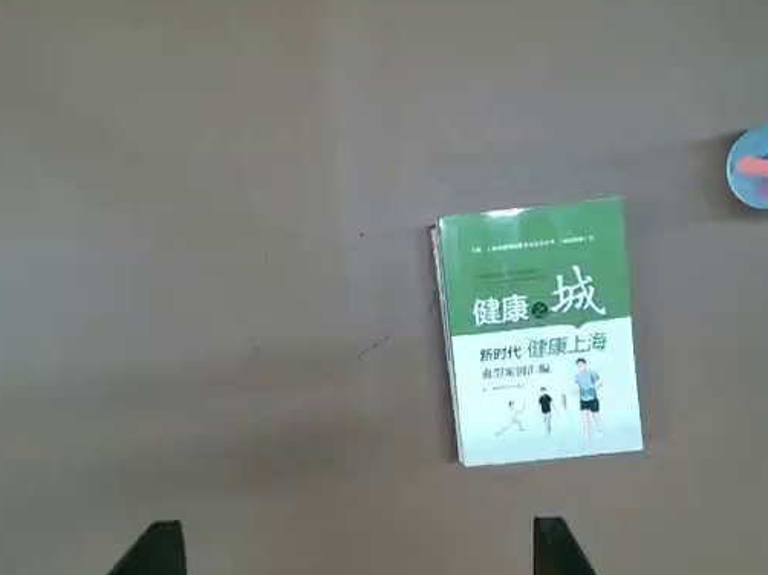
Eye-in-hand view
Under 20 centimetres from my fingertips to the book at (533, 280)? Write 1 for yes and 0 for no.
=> 0
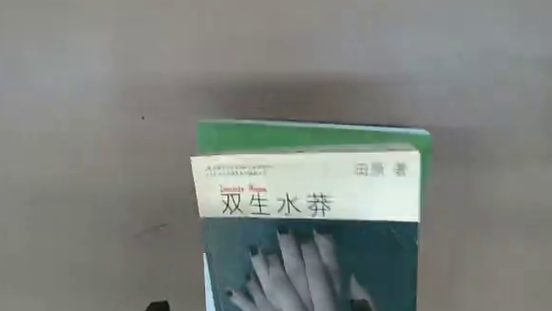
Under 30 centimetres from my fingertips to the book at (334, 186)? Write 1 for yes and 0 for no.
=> 1
